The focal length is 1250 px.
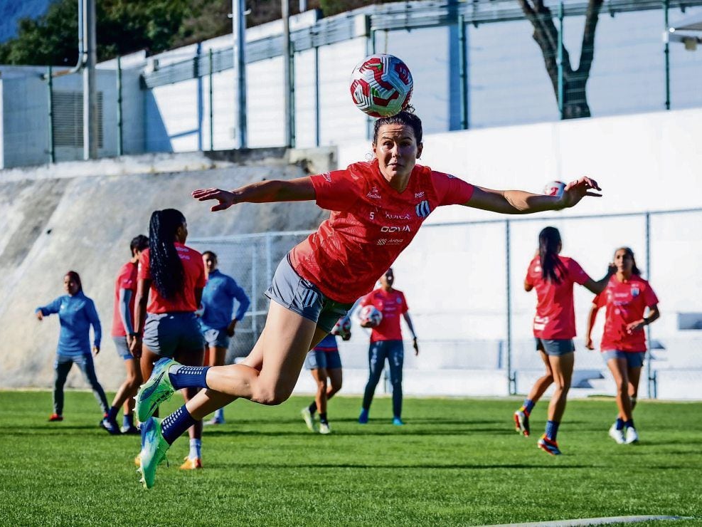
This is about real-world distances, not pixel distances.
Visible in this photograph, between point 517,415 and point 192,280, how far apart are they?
447cm

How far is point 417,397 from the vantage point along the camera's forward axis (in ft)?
70.8

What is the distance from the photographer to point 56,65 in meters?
49.7

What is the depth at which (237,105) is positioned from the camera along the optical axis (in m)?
29.9

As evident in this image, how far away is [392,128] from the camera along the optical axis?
7.19 m

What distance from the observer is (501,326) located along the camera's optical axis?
23.0 metres

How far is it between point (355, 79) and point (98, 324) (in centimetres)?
961

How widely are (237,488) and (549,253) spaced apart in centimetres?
465

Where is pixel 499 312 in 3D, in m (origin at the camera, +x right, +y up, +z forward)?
(2.75, -0.90, 23.17)

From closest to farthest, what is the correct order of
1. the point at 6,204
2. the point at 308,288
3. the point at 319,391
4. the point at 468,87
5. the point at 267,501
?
the point at 308,288
the point at 267,501
the point at 319,391
the point at 468,87
the point at 6,204

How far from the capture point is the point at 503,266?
23.5 m

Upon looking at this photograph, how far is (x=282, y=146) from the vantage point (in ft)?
97.4

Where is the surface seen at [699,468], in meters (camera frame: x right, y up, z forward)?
(2.96, -1.74, 10.61)

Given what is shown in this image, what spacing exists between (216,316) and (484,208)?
7692 millimetres

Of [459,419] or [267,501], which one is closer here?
[267,501]

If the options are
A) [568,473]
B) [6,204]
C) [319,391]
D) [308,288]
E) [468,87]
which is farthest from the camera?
[6,204]

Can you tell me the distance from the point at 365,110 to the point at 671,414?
1081cm

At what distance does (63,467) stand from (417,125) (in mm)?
4968

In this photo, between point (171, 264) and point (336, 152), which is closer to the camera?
point (171, 264)

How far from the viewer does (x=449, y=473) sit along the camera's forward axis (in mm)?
10310

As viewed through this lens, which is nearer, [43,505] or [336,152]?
[43,505]

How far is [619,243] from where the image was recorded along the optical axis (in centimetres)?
2234

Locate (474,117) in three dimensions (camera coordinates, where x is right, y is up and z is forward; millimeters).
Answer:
(2537, 2982, 25654)
